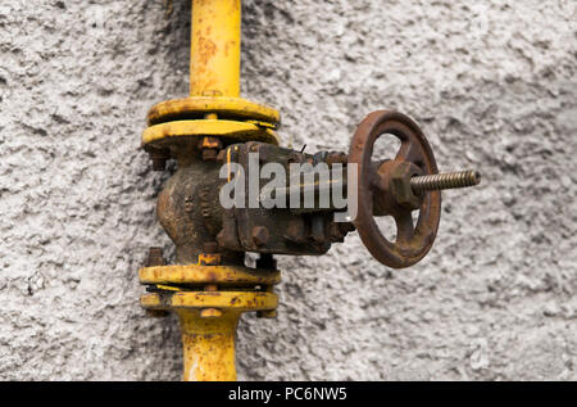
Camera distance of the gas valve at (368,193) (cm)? Around 109.6 cm
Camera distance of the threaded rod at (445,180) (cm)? Around 109.6 cm
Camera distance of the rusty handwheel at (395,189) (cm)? Around 111.7 cm
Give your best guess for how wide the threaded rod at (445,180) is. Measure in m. Around 0.015 m
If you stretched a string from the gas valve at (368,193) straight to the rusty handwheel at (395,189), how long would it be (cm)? Around 3.6 cm
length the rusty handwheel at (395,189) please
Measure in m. Around 0.160 m
